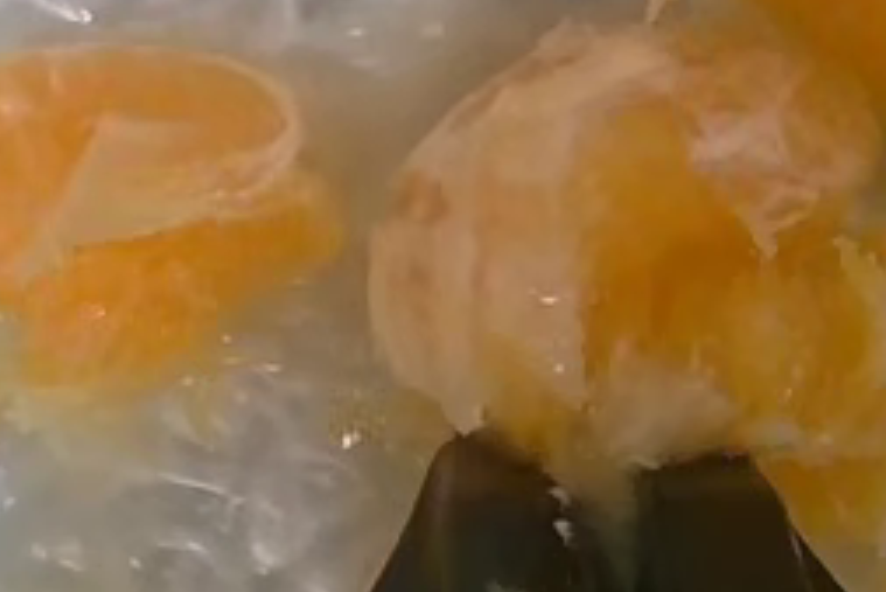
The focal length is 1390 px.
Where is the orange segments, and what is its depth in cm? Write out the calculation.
Position in the image: (660, 257)
Edge pixels: (648, 464), (676, 23)
Apparent span = √((676 - 648)² + (464 - 23)²) = 442 px
Actual span ≈ 2.8 cm
Depth = focal length · actual span / apparent span = 1390 · 2.8 / 442 = 8.8 cm
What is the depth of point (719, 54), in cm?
8.7
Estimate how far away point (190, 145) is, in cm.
9.4
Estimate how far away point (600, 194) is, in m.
0.081
